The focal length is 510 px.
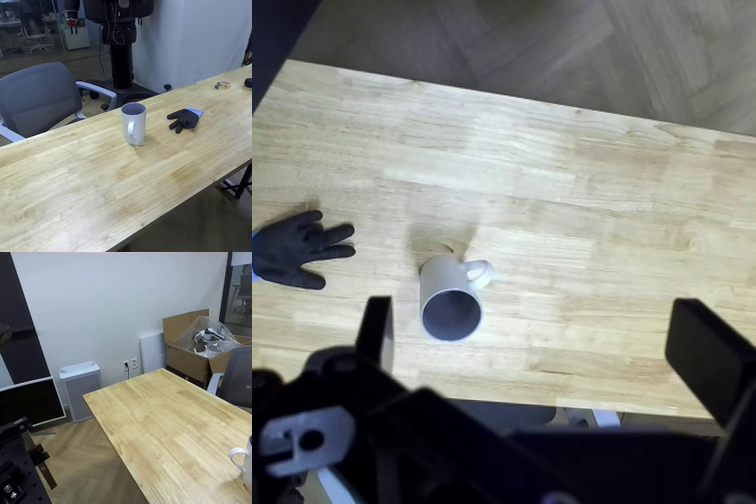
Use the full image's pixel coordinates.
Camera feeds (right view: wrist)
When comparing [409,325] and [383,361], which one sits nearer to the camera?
[383,361]

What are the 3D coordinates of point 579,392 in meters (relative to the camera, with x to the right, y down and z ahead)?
(0.132, 0.251, 0.942)

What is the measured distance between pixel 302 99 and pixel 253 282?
0.282 m

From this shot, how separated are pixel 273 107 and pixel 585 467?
682 millimetres

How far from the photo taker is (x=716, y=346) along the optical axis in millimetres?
141

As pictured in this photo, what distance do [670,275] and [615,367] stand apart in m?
0.187

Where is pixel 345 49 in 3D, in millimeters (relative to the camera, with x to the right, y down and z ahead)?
(-403, -516, 1268)

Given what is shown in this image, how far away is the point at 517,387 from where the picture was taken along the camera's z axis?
0.913 m

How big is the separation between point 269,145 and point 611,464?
27.14 inches

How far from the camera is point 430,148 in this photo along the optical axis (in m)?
0.713

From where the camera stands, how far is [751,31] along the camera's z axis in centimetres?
146.2

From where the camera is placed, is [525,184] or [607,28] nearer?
[525,184]

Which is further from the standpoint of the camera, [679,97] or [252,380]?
[679,97]

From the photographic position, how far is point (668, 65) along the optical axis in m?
1.455

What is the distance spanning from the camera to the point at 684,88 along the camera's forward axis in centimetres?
149.0

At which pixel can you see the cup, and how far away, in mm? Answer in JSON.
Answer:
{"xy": [441, 274], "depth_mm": 713}

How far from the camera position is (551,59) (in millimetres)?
1390

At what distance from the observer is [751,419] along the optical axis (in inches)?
3.82
